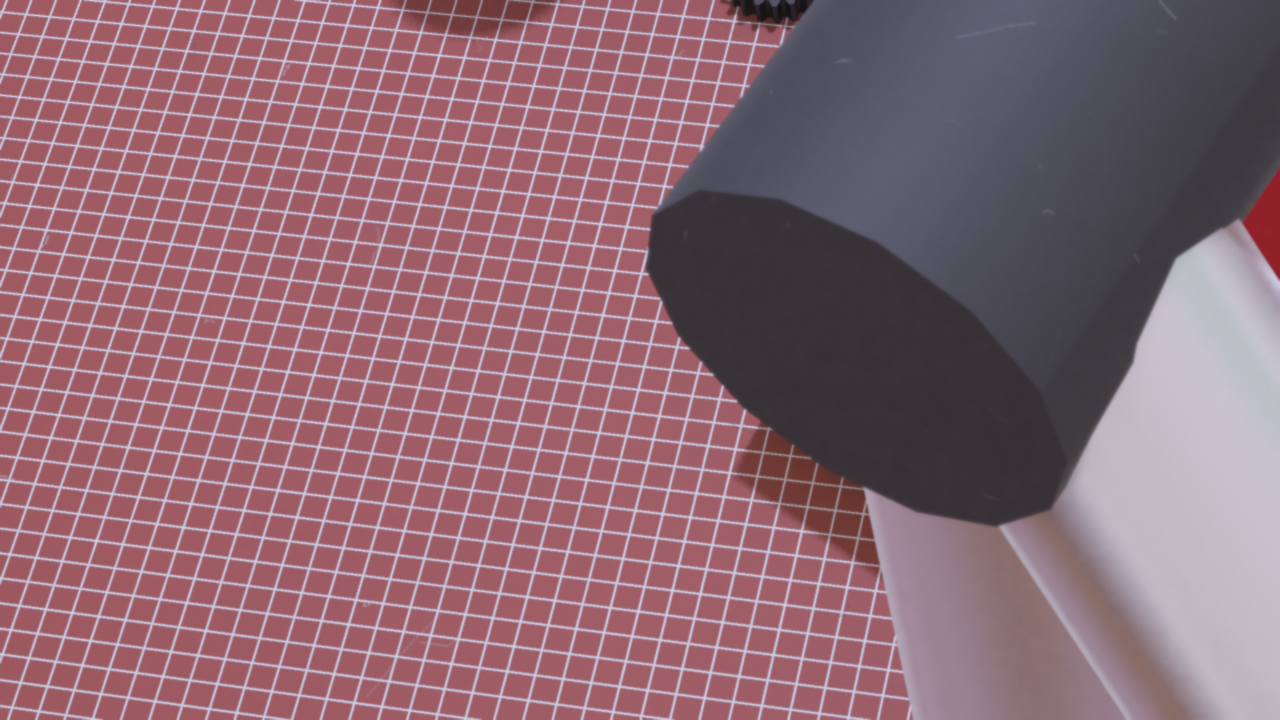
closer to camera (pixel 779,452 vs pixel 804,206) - pixel 804,206
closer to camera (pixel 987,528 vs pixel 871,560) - pixel 987,528
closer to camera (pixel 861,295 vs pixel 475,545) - pixel 861,295
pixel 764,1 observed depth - 1.34 m
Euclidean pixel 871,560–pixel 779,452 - 0.05 m
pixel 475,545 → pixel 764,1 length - 0.22 m
